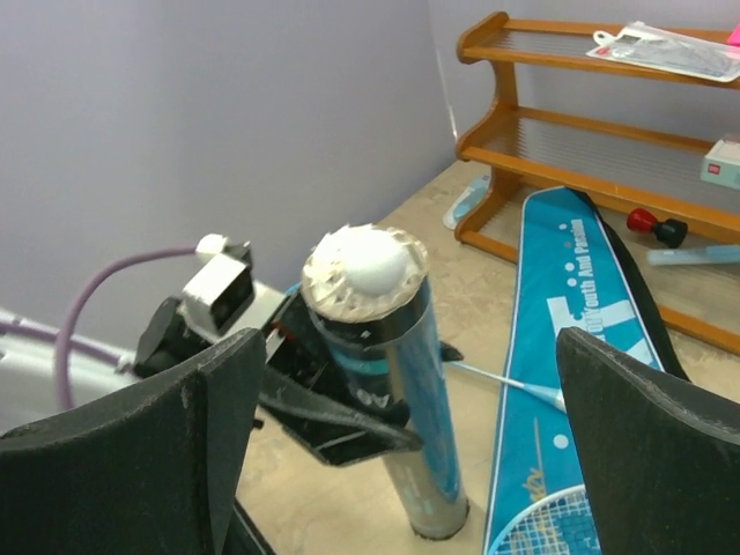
the point at (377,289) depth from viewpoint: 8.3 inches.
farther target (the point at (490,154), the point at (422,169)): The point at (422,169).
measured distance the point at (422,169) to the point at (213,490): 37.9 inches.
deeper of the point at (436,451) and the point at (213,490): The point at (436,451).
the point at (295,27) depth (from camera): 29.6 inches.
the point at (16,229) distance from the point at (377,289): 24.1 inches.
distance camera to the point at (16,229): 25.4 inches.
